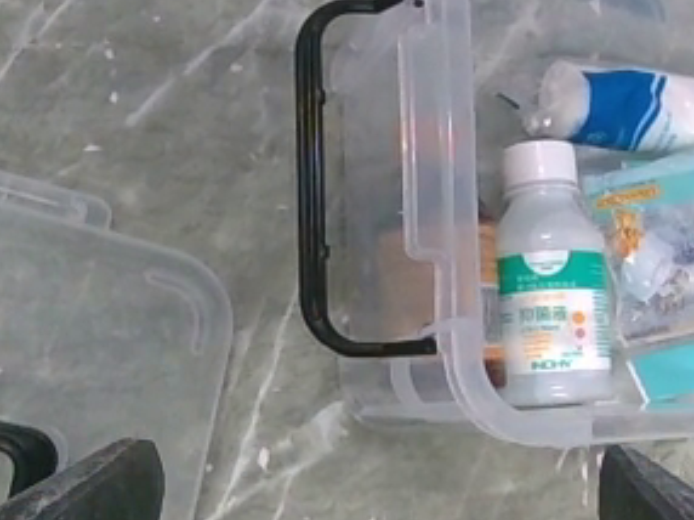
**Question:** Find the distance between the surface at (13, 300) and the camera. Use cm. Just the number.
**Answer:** 33.0

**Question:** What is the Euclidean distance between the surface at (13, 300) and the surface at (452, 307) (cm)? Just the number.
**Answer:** 16.2

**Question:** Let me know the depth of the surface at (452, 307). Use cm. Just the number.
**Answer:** 25.0

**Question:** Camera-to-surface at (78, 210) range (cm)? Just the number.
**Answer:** 34.2

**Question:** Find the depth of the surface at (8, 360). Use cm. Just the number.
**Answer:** 32.6

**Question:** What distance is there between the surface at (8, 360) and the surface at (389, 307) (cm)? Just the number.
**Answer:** 13.9

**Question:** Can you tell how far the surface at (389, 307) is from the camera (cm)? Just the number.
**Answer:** 37.1

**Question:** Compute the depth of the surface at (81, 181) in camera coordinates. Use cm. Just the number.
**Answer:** 34.5

